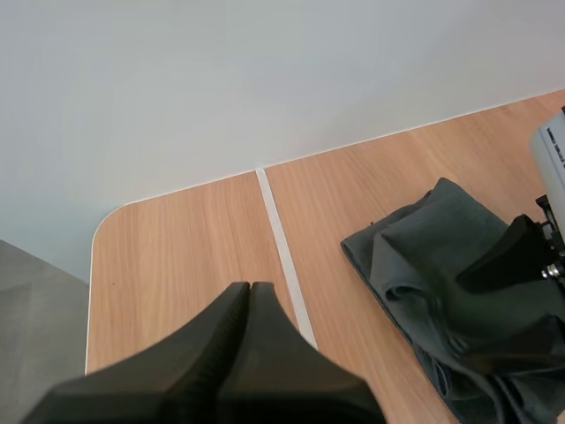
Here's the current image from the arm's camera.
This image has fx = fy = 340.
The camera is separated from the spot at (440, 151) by 0.426m.
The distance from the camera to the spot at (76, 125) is 0.308m.
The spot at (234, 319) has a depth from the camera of 0.095m.
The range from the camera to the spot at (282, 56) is 0.303m.
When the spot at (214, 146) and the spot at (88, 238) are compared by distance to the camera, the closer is the spot at (214, 146).
